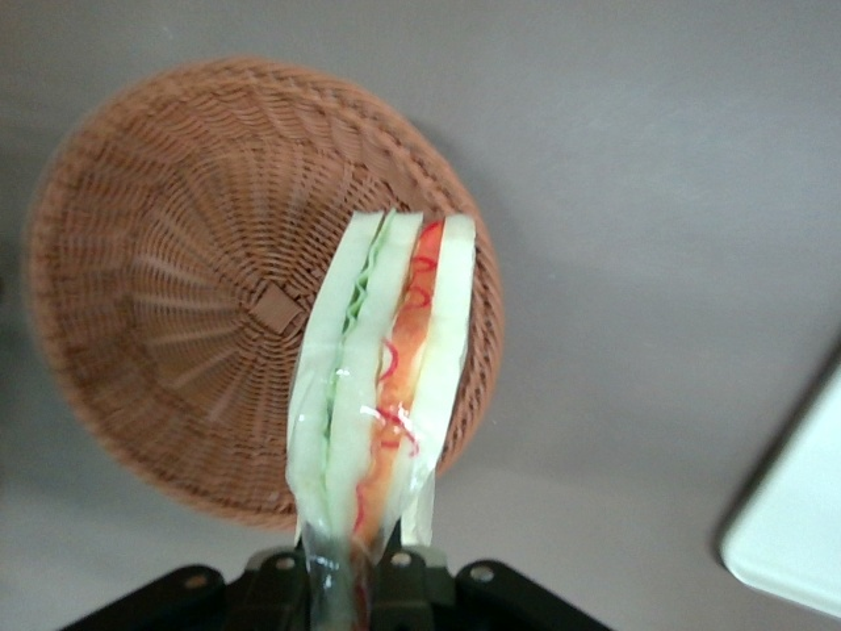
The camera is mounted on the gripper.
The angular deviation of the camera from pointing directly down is 16 degrees.
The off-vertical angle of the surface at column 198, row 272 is 87 degrees.
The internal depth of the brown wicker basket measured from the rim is 39 mm.
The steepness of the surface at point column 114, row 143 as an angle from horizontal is 53 degrees.
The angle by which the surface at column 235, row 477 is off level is 57 degrees.
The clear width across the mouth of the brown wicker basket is 272 mm.
